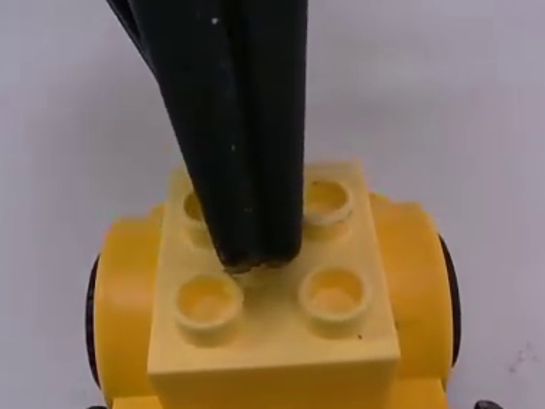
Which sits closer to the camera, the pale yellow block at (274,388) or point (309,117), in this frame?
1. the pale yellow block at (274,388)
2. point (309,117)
1

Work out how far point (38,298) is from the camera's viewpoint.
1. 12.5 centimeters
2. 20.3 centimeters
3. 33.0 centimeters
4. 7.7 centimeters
1

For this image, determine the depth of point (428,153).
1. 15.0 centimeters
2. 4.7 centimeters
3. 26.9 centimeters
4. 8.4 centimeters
1

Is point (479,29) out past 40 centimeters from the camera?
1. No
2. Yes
1

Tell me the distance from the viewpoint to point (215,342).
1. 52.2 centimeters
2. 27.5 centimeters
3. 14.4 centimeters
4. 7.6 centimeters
4

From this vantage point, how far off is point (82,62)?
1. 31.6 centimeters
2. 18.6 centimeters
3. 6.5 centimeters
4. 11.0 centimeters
2

